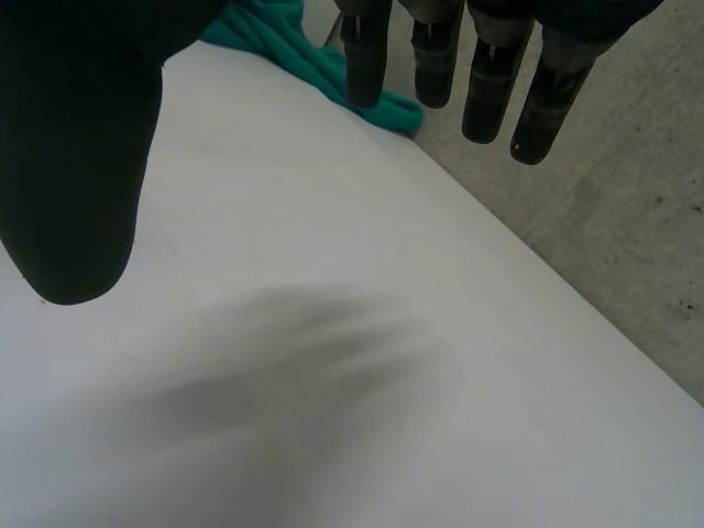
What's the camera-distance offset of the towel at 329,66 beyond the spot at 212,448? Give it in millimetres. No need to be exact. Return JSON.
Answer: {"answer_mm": 513}
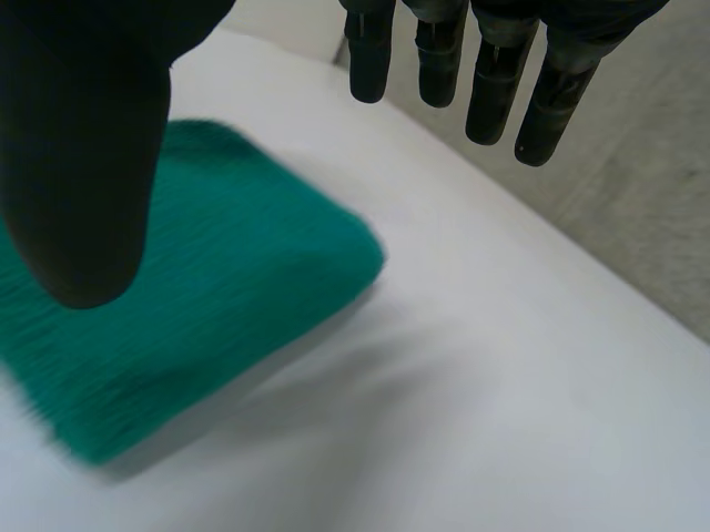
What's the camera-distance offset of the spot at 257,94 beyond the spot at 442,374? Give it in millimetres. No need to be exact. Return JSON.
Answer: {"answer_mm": 291}
